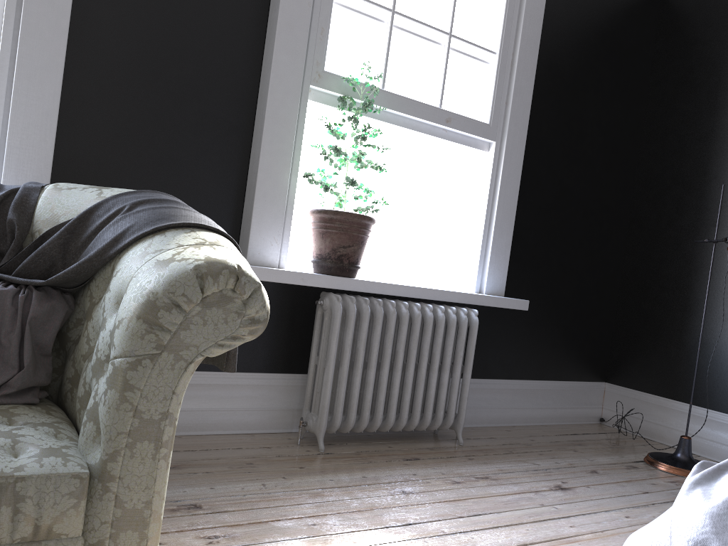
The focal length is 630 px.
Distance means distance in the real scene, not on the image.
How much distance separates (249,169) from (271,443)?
144cm

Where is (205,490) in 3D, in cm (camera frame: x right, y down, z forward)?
(-64, 83, 254)

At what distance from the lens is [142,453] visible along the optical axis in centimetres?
150

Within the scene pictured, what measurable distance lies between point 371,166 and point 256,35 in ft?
2.96

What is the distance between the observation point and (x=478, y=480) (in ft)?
10.3

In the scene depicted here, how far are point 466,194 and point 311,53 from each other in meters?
1.57

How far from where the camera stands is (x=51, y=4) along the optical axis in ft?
8.70

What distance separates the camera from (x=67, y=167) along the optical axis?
2867 millimetres

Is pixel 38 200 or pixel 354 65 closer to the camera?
pixel 38 200

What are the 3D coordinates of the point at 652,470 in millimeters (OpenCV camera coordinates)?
(1733, 1114, 3788)

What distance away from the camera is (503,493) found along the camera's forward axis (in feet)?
9.83

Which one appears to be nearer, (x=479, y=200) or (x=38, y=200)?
(x=38, y=200)

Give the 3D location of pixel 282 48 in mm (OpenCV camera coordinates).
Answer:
(-415, -1209, 3216)

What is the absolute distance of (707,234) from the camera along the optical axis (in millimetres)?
4518

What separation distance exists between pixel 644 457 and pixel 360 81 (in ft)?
9.75

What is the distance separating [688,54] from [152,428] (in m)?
4.88

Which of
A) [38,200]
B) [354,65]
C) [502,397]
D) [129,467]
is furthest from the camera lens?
[502,397]

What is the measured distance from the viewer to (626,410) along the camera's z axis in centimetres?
489

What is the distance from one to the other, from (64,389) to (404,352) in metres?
2.04

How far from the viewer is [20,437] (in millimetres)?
1531

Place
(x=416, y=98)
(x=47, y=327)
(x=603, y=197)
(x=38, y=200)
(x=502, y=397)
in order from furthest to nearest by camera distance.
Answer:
1. (x=603, y=197)
2. (x=502, y=397)
3. (x=416, y=98)
4. (x=38, y=200)
5. (x=47, y=327)

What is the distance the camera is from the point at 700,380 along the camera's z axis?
4.45m

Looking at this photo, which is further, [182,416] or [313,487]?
[182,416]
